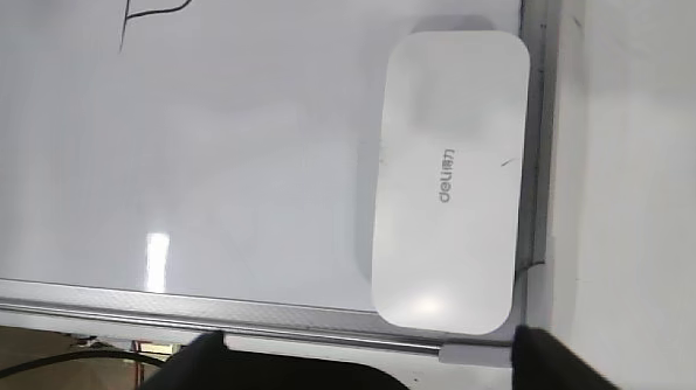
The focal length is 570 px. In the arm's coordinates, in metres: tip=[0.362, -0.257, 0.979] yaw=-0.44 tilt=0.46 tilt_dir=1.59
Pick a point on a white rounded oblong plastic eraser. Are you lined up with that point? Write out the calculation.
White rounded oblong plastic eraser: at (456, 86)
Going straight down, the gripper lands at: (425, 299)
Offset right in the picture ≈ 0.013 m
Offset up in the picture ≈ 0.092 m
Picture right, in the arm's axes = (cos(yaw), sin(yaw)) = (cos(-0.44), sin(-0.44)) = (0.905, -0.426)
Picture up, in the arm's axes = (-sin(yaw), cos(yaw)) = (0.426, 0.905)
Move = offset right × picture right + offset up × picture up = 0.013 × (0.905, -0.426) + 0.092 × (0.426, 0.905) = (0.051, 0.078) m
Target = tip + move = (0.362, -0.257) + (0.051, 0.078) = (0.413, -0.179) m
Distance to move = √(0.051² + 0.078²) = 0.093 m
Lined up (within 0.02 m)? 0.093 ≥ 0.02, so no
